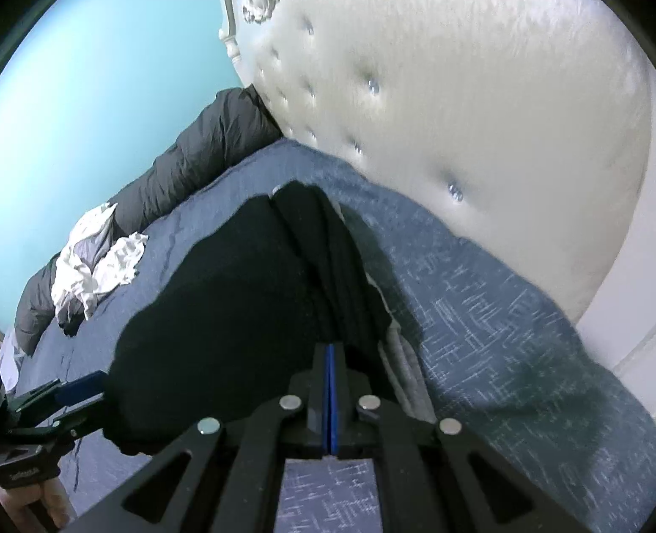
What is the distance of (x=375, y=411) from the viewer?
0.232 ft

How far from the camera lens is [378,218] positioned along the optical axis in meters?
0.28

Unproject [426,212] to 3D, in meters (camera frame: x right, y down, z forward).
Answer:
(0.102, -0.057, 0.254)

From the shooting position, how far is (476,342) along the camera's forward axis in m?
0.14

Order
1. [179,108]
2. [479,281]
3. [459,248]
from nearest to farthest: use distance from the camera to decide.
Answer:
[479,281] → [459,248] → [179,108]

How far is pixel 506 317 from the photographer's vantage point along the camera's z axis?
143mm

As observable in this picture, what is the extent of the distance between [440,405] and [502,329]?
6.4 centimetres

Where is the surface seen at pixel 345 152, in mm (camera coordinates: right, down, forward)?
(29, -190, 403)

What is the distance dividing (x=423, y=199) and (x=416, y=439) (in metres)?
0.25

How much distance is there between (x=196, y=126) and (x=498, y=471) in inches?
38.10

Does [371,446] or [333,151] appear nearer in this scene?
[371,446]

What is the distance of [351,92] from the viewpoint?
264 mm

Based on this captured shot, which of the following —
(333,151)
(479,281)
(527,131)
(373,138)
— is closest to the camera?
(527,131)

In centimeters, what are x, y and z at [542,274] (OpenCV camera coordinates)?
(16.5, 0.3, 15.0)

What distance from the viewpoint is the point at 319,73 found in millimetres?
301

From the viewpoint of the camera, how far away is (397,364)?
14.7 centimetres

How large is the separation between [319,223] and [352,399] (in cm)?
15.6

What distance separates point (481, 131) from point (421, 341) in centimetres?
15.5

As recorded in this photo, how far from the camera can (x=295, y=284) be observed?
0.596ft

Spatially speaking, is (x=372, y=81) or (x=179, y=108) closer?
(x=372, y=81)

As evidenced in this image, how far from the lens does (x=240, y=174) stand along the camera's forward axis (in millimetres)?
684

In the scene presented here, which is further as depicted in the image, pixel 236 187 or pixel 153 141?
pixel 153 141

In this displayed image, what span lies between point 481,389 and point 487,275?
0.09 m
